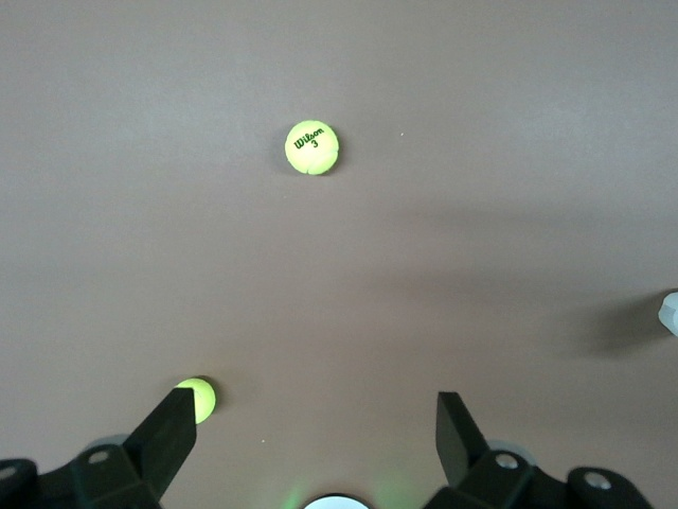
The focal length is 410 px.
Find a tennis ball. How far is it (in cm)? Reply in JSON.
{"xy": [311, 143], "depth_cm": 50.5}
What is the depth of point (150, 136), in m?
0.57
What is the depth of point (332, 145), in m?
0.52
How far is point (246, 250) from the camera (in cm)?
60.3
